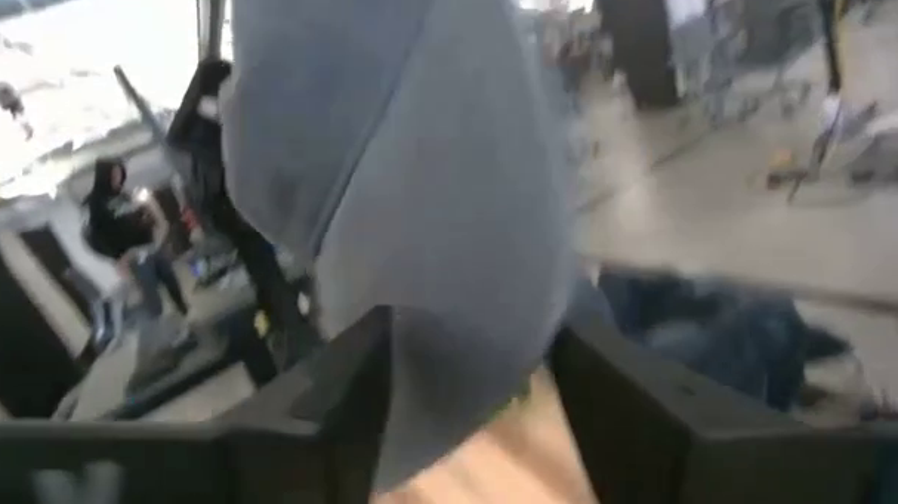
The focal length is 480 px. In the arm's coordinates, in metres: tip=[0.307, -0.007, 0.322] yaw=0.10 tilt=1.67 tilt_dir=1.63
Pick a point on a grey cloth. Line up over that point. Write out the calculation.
Grey cloth: pixel (425, 225)
Where the gripper would land: (476, 323)
Gap right in the picture ≈ -0.003 m
Gap up in the picture ≈ 0.001 m
Picture right, in the arm's axes = (cos(yaw), sin(yaw)) = (cos(0.10), sin(0.10)) = (0.995, 0.100)
Picture up, in the arm's axes = (-sin(yaw), cos(yaw)) = (-0.100, 0.995)
Move = gap right · picture right + gap up · picture up = -0.003 · (0.995, 0.100) + 0.001 · (-0.100, 0.995) = (-0.003, 0.001) m
Target = tip + move = (0.307, -0.007) + (-0.003, 0.001) = (0.304, -0.006) m
Length of the move = √((-0.003)² + 0.001²) = 0.003 m
Lined up already (within 0.02 m)? 0.003 < 0.02, so yes
